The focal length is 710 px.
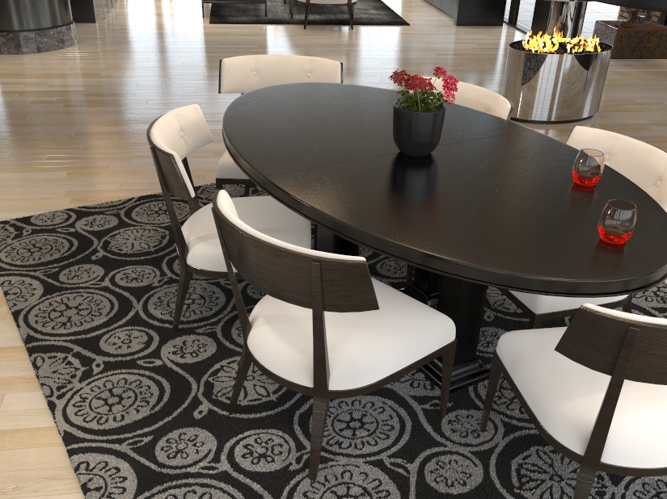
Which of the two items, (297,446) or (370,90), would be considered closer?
(297,446)

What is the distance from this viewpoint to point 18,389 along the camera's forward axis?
2539 millimetres

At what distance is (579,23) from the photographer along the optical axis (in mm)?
5512

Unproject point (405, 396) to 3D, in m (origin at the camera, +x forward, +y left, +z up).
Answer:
(2.55, -0.26, -0.53)

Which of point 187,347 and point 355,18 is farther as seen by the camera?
point 355,18

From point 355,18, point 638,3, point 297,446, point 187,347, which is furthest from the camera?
point 355,18

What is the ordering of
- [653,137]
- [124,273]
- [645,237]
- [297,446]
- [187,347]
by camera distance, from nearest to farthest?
[645,237] < [297,446] < [187,347] < [124,273] < [653,137]

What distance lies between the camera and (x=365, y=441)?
233 centimetres

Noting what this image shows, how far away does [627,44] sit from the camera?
782cm

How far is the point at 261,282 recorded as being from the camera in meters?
1.99

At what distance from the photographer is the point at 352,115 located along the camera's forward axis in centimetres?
301

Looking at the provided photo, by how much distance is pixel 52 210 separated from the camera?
3932 mm

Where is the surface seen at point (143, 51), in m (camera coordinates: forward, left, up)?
(7.48, 1.94, 2.02)

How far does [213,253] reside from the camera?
8.79 feet

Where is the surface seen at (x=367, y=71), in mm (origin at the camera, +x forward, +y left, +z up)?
(7016, -326, 1703)

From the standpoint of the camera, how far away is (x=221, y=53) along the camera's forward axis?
24.6 feet

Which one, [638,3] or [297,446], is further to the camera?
[297,446]

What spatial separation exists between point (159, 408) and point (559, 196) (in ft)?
4.98

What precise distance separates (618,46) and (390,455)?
22.5ft

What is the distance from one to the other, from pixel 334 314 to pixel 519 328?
1.09 m

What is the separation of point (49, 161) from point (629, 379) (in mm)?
3934

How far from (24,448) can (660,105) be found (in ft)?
19.1

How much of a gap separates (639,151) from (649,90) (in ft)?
14.9
